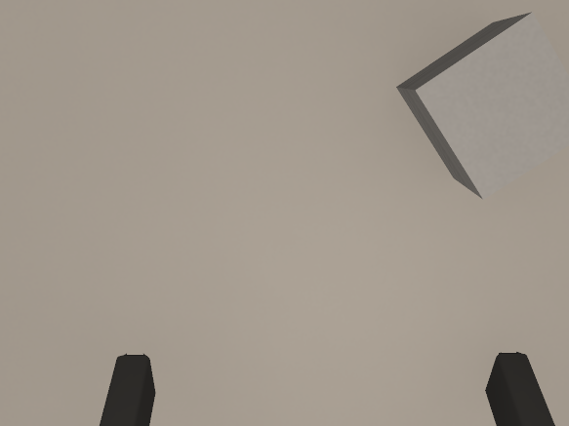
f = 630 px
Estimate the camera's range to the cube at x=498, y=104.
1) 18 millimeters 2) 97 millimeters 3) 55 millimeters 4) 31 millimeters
2) 97 millimeters
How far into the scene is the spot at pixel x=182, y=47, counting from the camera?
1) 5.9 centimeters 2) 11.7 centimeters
2) 11.7 centimeters
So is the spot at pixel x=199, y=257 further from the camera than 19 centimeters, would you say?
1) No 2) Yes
1) No
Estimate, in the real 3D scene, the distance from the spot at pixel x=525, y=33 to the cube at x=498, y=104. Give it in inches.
0.4 inches.
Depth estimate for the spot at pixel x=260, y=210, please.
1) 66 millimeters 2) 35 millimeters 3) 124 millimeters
3) 124 millimeters
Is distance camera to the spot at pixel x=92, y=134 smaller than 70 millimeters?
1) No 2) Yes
1) No
